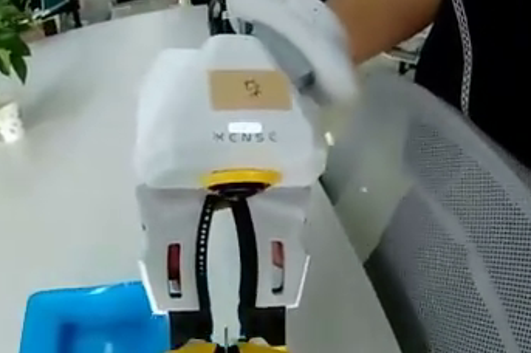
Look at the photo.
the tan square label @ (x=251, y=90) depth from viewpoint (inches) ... 3.8
